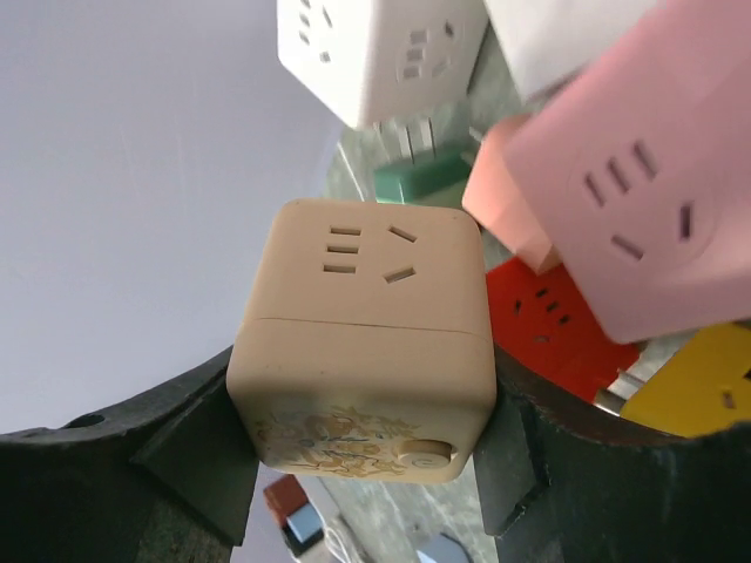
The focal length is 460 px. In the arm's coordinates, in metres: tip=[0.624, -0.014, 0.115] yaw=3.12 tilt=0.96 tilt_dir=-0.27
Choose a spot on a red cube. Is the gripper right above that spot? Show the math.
Red cube: pixel (546, 317)
Going straight down, the gripper lands at: (490, 274)
Error right in the picture ≈ 0.023 m
Error up in the picture ≈ -0.009 m
Picture right, in the arm's axes = (cos(yaw), sin(yaw)) = (cos(3.12), sin(3.12)) = (-1.000, 0.022)
Picture up, in the arm's axes = (-sin(yaw), cos(yaw)) = (-0.022, -1.000)
Move = error right × picture right + error up × picture up = 0.023 × (-1.000, 0.022) + (-0.009) × (-0.022, -1.000) = (-0.023, 0.010) m
Goal = tip + move = (0.624, -0.014) + (-0.023, 0.010) = (0.601, -0.004) m
Length of the move = √((-0.023)² + 0.010²) = 0.025 m
Lined up (within 0.02 m)? 0.025 ≥ 0.02, so no
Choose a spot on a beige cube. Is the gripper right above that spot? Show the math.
Beige cube: pixel (358, 340)
Going straight down, the gripper lands at: (490, 274)
Error right in the picture ≈ 0.029 m, after correcting for the viewing angle (in raw pixels, the point is left of the landing spot)
Error up in the picture ≈ 0.035 m, after correcting for the viewing angle (in raw pixels, the point is below the landing spot)
Picture right, in the arm's axes = (cos(yaw), sin(yaw)) = (cos(3.12), sin(3.12)) = (-1.000, 0.022)
Picture up, in the arm's axes = (-sin(yaw), cos(yaw)) = (-0.022, -1.000)
Move = error right × picture right + error up × picture up = 0.029 × (-1.000, 0.022) + 0.035 × (-0.022, -1.000) = (-0.030, -0.034) m
Goal = tip + move = (0.624, -0.014) + (-0.030, -0.034) = (0.594, -0.048) m
Length of the move = √((-0.030)² + (-0.034)²) = 0.045 m
Lined up (within 0.02 m)? 0.045 ≥ 0.02, so no
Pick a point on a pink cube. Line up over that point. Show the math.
Pink cube: pixel (634, 223)
Going straight down, the gripper lands at: (490, 274)
Error right in the picture ≈ 0.052 m
Error up in the picture ≈ 0.056 m
Picture right, in the arm's axes = (cos(yaw), sin(yaw)) = (cos(3.12), sin(3.12)) = (-1.000, 0.022)
Picture up, in the arm's axes = (-sin(yaw), cos(yaw)) = (-0.022, -1.000)
Move = error right × picture right + error up × picture up = 0.052 × (-1.000, 0.022) + 0.056 × (-0.022, -1.000) = (-0.053, -0.055) m
Goal = tip + move = (0.624, -0.014) + (-0.053, -0.055) = (0.571, -0.069) m
Length of the move = √((-0.053)² + (-0.055)²) = 0.076 m
Already lined up (within 0.02 m)? 0.076 ≥ 0.02, so no
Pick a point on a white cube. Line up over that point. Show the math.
White cube: pixel (376, 53)
Going straight down, the gripper lands at: (490, 274)
Error right in the picture ≈ -0.045 m
Error up in the picture ≈ 0.072 m
Picture right, in the arm's axes = (cos(yaw), sin(yaw)) = (cos(3.12), sin(3.12)) = (-1.000, 0.022)
Picture up, in the arm's axes = (-sin(yaw), cos(yaw)) = (-0.022, -1.000)
Move = error right × picture right + error up × picture up = -0.045 × (-1.000, 0.022) + 0.072 × (-0.022, -1.000) = (0.043, -0.073) m
Goal = tip + move = (0.624, -0.014) + (0.043, -0.073) = (0.667, -0.087) m
Length of the move = √(0.043² + (-0.073)²) = 0.085 m
Already lined up (within 0.02 m)? 0.085 ≥ 0.02, so no
